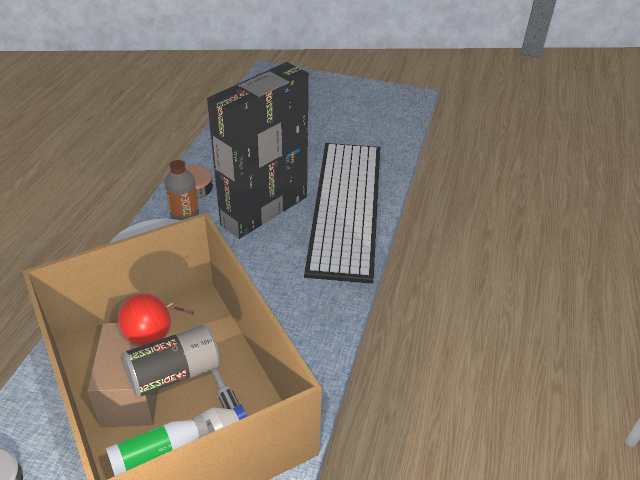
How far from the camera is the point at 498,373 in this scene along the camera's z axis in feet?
6.212

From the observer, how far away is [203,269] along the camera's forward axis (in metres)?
1.185

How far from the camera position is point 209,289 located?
1211 millimetres

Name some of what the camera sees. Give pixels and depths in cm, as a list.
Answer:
- can (171, 360): 90.6 cm

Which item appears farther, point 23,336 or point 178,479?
point 23,336

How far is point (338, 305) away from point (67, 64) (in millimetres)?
2517

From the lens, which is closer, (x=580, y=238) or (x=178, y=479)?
(x=178, y=479)

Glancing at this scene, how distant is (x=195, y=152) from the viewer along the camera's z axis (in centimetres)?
153.2

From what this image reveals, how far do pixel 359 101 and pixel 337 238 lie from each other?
0.553 metres

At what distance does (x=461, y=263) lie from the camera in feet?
7.291

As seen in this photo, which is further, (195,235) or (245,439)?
(195,235)

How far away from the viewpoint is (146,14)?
316.3 cm

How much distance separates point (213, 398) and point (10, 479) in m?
0.301

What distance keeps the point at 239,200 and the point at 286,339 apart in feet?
1.356

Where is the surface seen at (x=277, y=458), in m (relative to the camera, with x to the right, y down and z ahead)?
(-0.059, 0.305, 0.919)

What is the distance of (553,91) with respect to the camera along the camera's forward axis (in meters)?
3.085

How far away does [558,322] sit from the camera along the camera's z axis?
80.34 inches

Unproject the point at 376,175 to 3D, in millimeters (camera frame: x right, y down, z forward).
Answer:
(125, -143, 1461)
